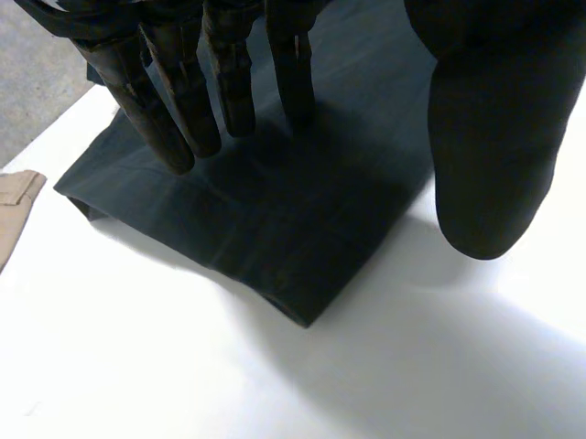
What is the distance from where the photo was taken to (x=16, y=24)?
0.550 m

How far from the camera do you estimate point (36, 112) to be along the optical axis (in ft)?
1.985

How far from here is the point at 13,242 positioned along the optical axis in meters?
0.329

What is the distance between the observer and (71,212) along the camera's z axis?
30.8 cm

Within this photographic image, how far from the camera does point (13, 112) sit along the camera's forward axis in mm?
583

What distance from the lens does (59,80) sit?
60.8cm
